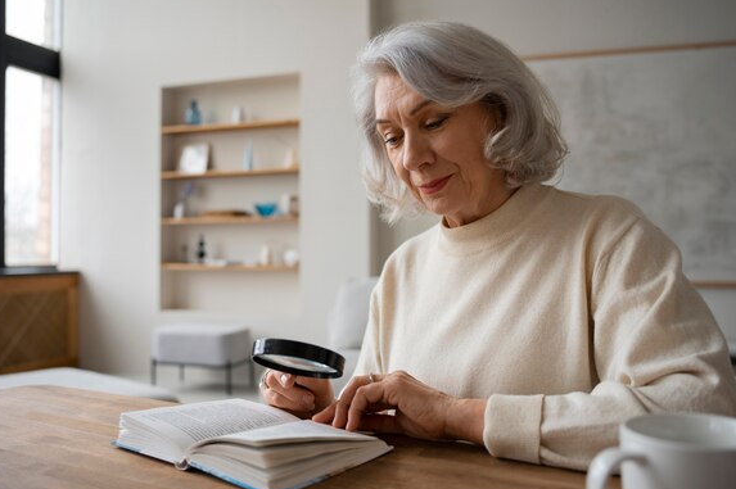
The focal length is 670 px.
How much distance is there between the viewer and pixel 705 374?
875 mm

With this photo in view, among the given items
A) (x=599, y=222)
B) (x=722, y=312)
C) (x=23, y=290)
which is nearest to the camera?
(x=599, y=222)

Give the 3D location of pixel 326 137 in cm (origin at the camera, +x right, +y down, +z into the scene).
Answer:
(-31, -81, 508)

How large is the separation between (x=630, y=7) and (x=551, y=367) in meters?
4.19

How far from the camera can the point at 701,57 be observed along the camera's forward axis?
14.5ft

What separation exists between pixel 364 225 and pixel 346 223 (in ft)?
0.49

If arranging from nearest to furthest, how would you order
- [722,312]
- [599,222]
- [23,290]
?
[599,222] < [722,312] < [23,290]

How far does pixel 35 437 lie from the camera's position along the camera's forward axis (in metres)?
1.11

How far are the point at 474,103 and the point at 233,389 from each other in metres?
4.24

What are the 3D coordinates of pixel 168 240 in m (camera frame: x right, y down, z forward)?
(-1.73, -0.03, 5.83)

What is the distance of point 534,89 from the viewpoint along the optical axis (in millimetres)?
1300

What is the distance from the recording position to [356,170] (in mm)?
4968

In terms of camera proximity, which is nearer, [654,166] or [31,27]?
[654,166]

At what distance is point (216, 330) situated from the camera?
4949mm

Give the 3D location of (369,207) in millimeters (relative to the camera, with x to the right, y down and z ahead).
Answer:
(9, -276, 4961)

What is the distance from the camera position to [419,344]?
130 cm

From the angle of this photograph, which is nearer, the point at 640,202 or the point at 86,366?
the point at 640,202

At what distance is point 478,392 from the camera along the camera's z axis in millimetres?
1174

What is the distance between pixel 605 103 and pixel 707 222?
104cm

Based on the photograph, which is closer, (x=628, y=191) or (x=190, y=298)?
(x=628, y=191)

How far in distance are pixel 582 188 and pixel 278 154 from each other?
2.40 metres

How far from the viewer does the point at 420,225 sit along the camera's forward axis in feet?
16.4

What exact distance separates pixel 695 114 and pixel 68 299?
5135mm
